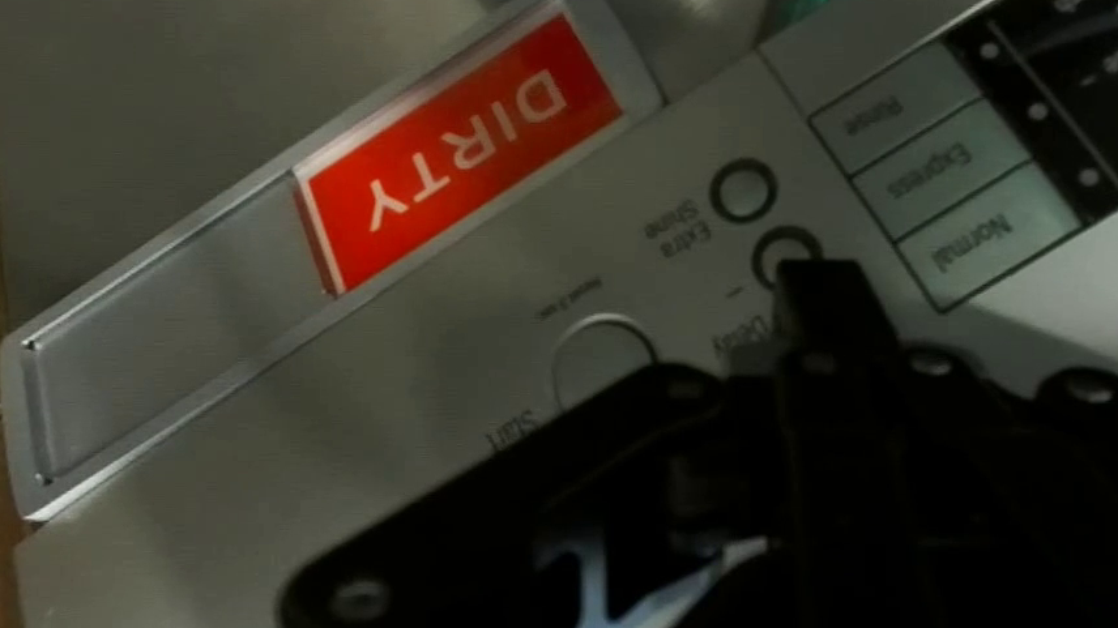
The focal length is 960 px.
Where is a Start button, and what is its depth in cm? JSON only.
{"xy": [597, 358], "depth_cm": 18.5}
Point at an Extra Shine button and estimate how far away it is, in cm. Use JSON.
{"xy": [743, 189], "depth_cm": 18.6}
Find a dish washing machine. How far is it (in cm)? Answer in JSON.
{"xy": [720, 115], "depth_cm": 19.2}
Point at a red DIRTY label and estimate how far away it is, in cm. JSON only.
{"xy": [457, 154], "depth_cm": 22.1}
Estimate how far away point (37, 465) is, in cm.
22.0
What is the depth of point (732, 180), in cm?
18.7
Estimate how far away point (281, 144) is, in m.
0.247
